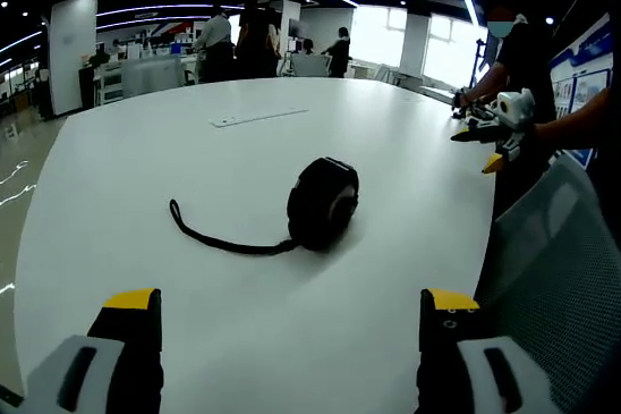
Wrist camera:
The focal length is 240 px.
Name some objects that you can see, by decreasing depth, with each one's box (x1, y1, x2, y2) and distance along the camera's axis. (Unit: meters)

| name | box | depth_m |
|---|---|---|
| gray mesh chair | [374, 65, 391, 83] | 5.214 |
| white pillar | [399, 12, 431, 77] | 4.518 |
| gray mesh chair | [290, 53, 331, 77] | 1.643 |
| black tape measure | [169, 158, 359, 255] | 0.225 |

